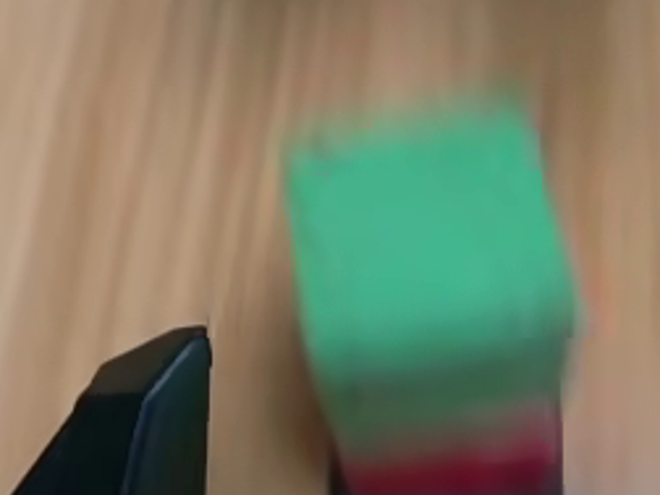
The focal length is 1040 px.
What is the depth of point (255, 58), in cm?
28.5
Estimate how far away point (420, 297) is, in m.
0.162
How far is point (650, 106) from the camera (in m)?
0.267
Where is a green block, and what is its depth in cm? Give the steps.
Pixel: (430, 257)
Endpoints: (401, 121), (460, 425)
Apparent size = √((460 − 401)² + (425 − 121)²) = 310 px
Actual size ≈ 5.4 cm
Distance from the camera = focal length × actual size ÷ apparent size = 1040 × 5.4 ÷ 310 = 18.1 cm
